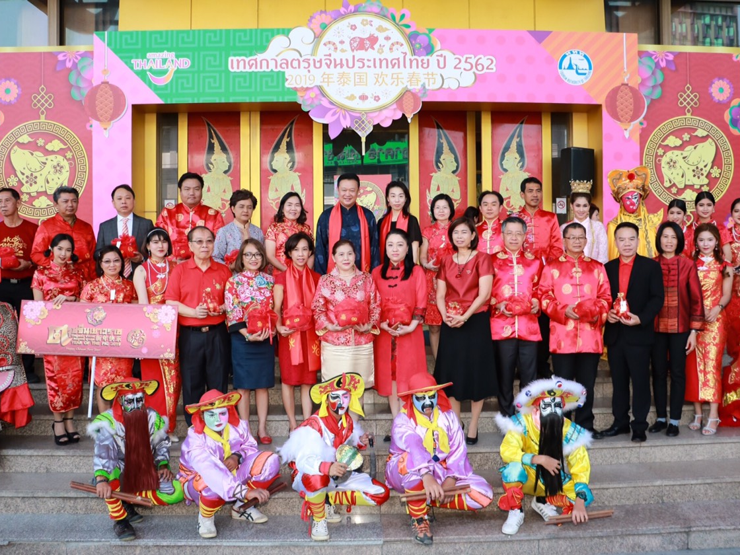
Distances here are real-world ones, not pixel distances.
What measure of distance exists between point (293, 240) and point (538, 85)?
3878mm

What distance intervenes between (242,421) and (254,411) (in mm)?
1290

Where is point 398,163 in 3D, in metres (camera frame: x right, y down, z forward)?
(0.34, -1.38, 7.75)

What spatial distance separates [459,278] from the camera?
461 cm

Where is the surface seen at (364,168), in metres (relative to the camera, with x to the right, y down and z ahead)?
(-0.07, -1.33, 7.75)

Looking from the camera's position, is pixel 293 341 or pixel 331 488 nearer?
pixel 331 488

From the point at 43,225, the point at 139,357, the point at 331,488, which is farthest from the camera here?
the point at 43,225

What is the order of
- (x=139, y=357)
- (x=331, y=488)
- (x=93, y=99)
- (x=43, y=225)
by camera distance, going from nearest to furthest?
(x=331, y=488) → (x=139, y=357) → (x=43, y=225) → (x=93, y=99)

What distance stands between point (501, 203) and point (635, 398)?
184 centimetres

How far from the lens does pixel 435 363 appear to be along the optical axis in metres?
4.77

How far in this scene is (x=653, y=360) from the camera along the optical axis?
4913 mm

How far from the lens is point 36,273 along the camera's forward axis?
5043 mm

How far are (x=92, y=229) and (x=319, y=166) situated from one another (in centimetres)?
282

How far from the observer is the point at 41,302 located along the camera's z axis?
4.77m

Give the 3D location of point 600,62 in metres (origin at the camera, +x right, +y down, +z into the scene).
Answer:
(2.57, -2.40, 7.13)

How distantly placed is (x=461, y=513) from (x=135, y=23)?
6631 mm

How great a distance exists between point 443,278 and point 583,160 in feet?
11.4

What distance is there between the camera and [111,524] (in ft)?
13.1

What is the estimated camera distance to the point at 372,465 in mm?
4109

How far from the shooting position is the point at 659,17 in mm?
8066

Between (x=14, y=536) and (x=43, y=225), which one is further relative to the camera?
(x=43, y=225)

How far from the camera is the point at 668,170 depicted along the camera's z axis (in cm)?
750

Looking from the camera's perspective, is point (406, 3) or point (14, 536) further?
point (406, 3)
